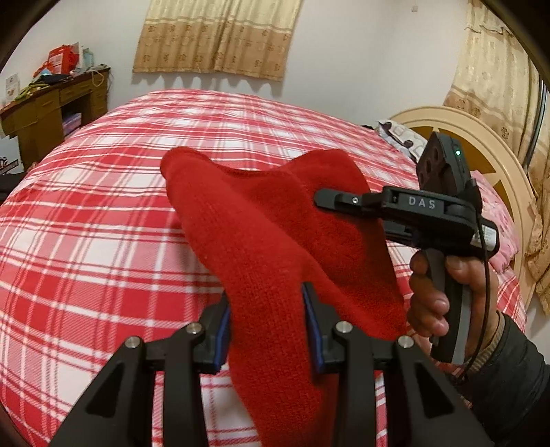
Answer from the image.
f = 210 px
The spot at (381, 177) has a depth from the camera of 0.583 m.
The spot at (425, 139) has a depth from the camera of 0.955 m.
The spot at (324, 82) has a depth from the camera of 1.696 m.
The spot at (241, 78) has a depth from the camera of 1.611 m.
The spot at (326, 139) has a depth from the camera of 0.702 m.
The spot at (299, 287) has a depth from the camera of 0.105 m.
